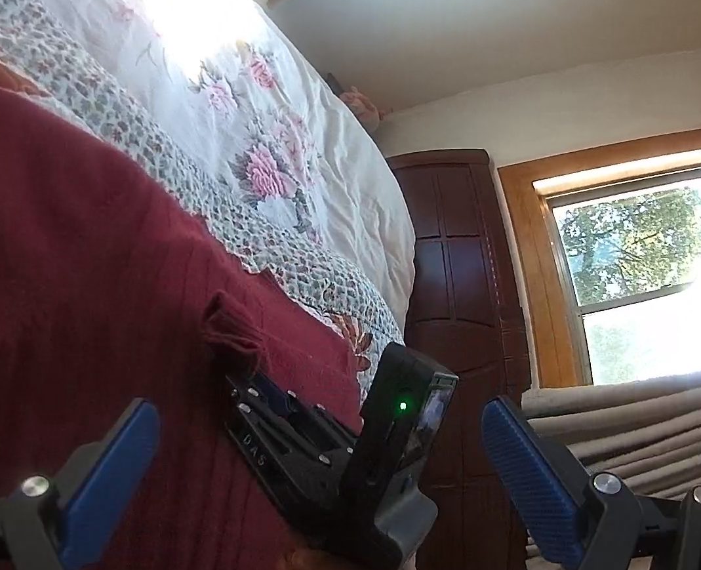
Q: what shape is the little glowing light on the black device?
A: the little light looks round, like a dot.
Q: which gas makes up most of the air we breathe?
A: nitrogen
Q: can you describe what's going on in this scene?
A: it's a tilted view of a bedroom, with a black gripper device pinching a bit of ribbed fabric on a bed with floral bedding. behind it there's a dark wooden panel and a wood-framed window with trees outside. two more gripper fingers stick in from the bottom corners.
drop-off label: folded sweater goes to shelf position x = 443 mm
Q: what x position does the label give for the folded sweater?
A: the label puts it at x = 443 mm.
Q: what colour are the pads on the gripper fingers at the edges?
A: the pads on the gripper fingers are blue.
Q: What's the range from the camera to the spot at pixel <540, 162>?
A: Roughly 1.59 m.
